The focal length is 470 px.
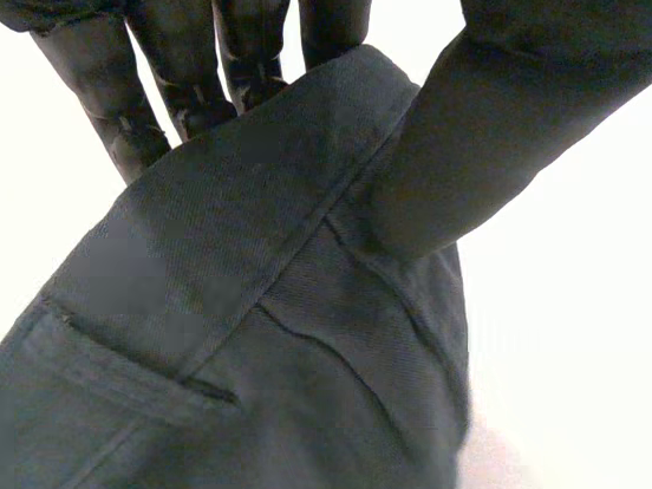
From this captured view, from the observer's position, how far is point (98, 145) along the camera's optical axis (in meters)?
0.508

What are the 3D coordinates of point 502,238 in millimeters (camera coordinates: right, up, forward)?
(109, 4, 288)

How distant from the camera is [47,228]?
50.2 cm

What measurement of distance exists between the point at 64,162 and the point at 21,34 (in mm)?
127

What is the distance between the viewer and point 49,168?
19.36 inches

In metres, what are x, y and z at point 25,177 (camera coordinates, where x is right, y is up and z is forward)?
(-0.318, 0.071, 0.484)

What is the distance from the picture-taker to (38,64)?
0.471 meters

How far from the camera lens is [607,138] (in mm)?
288

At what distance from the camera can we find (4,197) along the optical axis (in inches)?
18.90

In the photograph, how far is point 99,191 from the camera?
51.6 cm

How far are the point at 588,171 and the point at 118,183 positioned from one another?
46.2 centimetres

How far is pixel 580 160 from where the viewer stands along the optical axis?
0.290 meters
